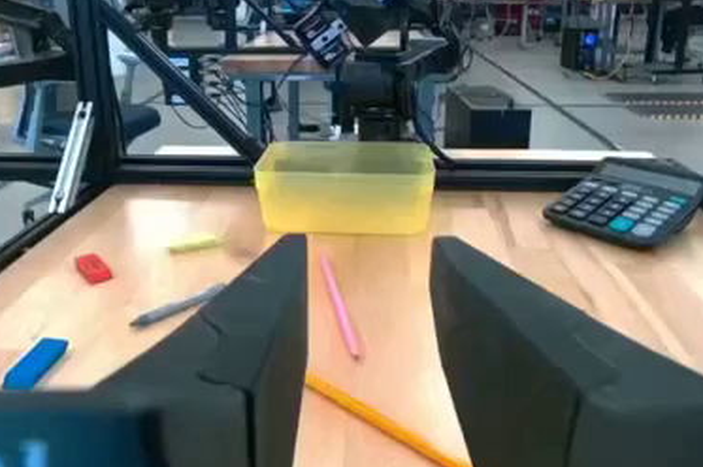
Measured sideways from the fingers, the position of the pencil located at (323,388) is 10 mm to the left.
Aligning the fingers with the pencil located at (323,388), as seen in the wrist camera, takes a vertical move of 213 mm down.
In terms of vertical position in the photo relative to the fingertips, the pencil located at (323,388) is further down.
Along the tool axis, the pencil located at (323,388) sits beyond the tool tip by 213 mm.
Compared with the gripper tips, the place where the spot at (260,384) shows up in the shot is lower.
